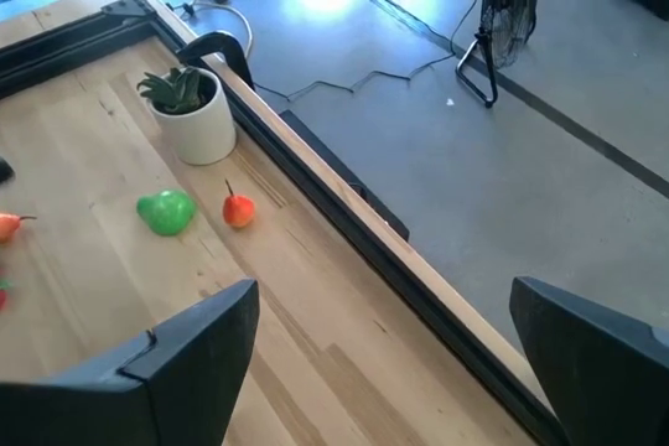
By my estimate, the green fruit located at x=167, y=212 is 15.6 in from the camera.
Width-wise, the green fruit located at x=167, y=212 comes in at 2.0 in.
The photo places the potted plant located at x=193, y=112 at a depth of 15.5 in.
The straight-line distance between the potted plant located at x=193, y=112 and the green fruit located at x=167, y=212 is 4.0 in.
